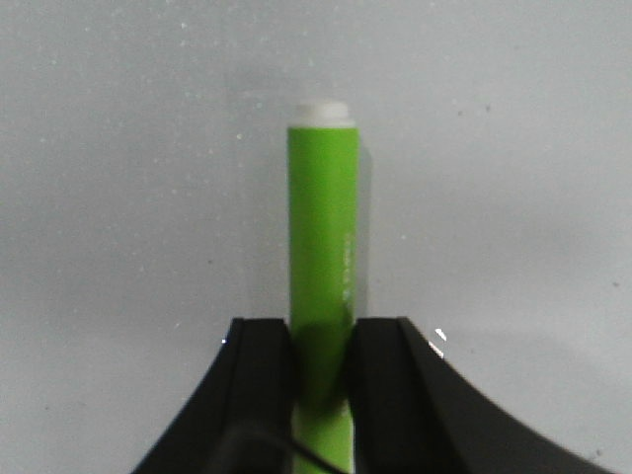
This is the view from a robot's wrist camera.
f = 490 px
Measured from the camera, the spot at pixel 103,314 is 4.9 in away.
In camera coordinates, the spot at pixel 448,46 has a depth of 4.3 in.
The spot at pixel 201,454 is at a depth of 2.8 in.
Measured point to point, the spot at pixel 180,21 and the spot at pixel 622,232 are 4.4 in apart.
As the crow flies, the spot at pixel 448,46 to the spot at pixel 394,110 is 0.7 in.
